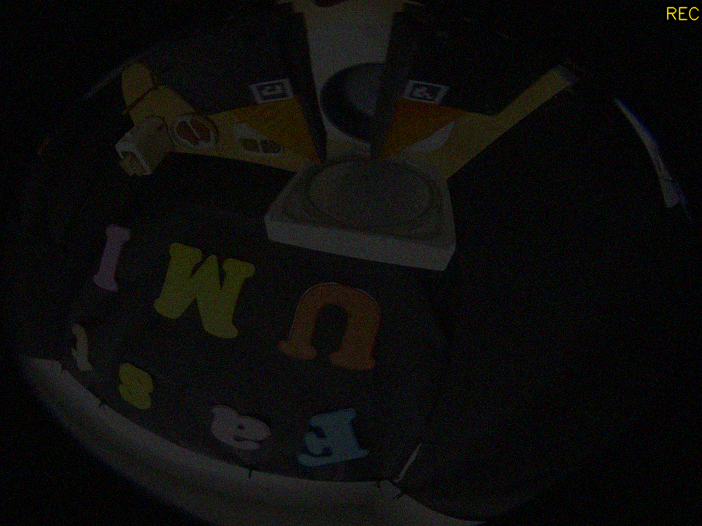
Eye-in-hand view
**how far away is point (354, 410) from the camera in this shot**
0.636 meters.

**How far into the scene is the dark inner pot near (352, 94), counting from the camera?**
0.325 meters.

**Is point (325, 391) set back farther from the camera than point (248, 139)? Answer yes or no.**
Yes.

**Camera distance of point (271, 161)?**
0.641 meters.

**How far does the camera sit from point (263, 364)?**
0.627 meters.

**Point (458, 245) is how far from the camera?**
0.792 meters.

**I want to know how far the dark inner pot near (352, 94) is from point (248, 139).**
0.353 meters.

